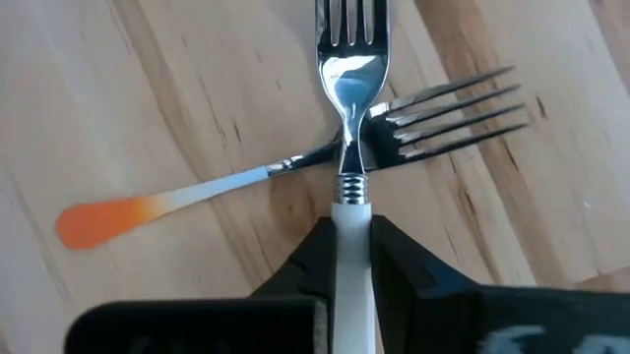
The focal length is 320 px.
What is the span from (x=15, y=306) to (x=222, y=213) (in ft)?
0.356

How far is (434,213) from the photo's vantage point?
99 mm

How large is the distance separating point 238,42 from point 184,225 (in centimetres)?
6.7

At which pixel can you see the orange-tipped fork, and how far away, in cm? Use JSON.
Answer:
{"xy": [198, 198], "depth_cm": 11.3}

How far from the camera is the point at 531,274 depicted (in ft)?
0.317

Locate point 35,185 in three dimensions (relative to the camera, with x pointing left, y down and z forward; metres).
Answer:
(0.114, 0.003, 0.126)

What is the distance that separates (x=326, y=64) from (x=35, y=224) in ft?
0.438

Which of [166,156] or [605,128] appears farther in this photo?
[166,156]

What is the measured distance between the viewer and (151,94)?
0.112 metres

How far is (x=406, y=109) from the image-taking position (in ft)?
0.319

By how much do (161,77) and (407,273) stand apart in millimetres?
102

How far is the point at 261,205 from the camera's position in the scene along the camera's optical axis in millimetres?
109

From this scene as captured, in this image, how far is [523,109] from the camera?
0.091 metres

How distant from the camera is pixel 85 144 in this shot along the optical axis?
0.392 feet

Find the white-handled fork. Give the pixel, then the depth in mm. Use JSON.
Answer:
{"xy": [351, 109], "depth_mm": 97}

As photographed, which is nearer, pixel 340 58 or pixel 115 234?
pixel 340 58

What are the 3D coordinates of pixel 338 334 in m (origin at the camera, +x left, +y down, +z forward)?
(-0.005, 0.049, 0.099)

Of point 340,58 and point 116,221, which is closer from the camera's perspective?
point 340,58

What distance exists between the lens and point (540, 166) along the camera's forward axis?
9.2 cm
